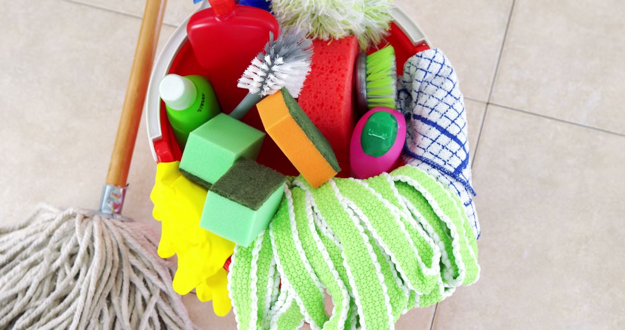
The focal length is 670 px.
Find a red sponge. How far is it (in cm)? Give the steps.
Location: (333, 94)
Endpoints: (330, 40), (342, 172)
Size in pixels = sqrt((342 - 330)^2 + (172 - 40)^2) = 133 px
Actual size ≈ 14.8 cm
Depth = focal length * actual size / size in pixels = 670 * 14.8 / 133 = 74.6 cm
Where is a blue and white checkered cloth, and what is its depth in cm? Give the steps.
Location: (436, 125)
Endpoints: (417, 54), (475, 235)
Size in pixels = sqrt((475 - 417)^2 + (235 - 54)^2) = 190 px
Actual size ≈ 20.8 cm
Depth = focal length * actual size / size in pixels = 670 * 20.8 / 190 = 73.3 cm
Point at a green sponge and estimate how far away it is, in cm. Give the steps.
Location: (243, 202)
Endpoints: (214, 233), (272, 169)
Size in pixels = sqrt((272 - 214)^2 + (233 - 169)^2) = 86 px
Actual size ≈ 8.1 cm
Depth = focal length * actual size / size in pixels = 670 * 8.1 / 86 = 63.1 cm
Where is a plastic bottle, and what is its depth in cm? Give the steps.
Location: (187, 103)
Endpoints: (184, 147), (185, 76)
Size in pixels = sqrt((185 - 184)^2 + (147 - 76)^2) = 71 px
Actual size ≈ 7.7 cm
Depth = focal length * actual size / size in pixels = 670 * 7.7 / 71 = 72.7 cm
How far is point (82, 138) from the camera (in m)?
0.989
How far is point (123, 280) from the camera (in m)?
0.831
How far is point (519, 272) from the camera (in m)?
0.976
